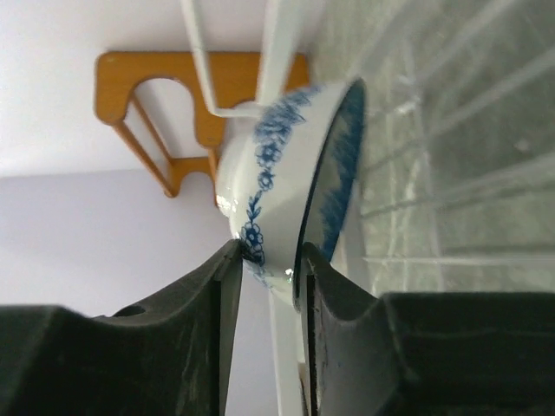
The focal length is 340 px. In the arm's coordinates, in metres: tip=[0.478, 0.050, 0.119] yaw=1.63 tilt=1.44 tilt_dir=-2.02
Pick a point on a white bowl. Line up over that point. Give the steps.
White bowl: pixel (305, 139)
Spot straight below the gripper: (505, 229)
Error right in the image ≈ 0.003 m
Error up in the image ≈ 0.046 m
Image right, in the arm's axes = (cos(yaw), sin(yaw)) = (cos(1.63), sin(1.63)) = (-0.059, 0.998)
Image up, in the arm's axes = (-sin(yaw), cos(yaw)) = (-0.998, -0.059)
Move = error right · image right + error up · image up = 0.003 · (-0.059, 0.998) + 0.046 · (-0.998, -0.059) = (-0.046, 0.000) m
New position = tip + move = (0.478, 0.050) + (-0.046, 0.000) = (0.432, 0.050) m
Length of the move = √((-0.046)² + 0.000²) = 0.046 m
Lined up already (within 0.02 m)? 0.046 ≥ 0.02, so no
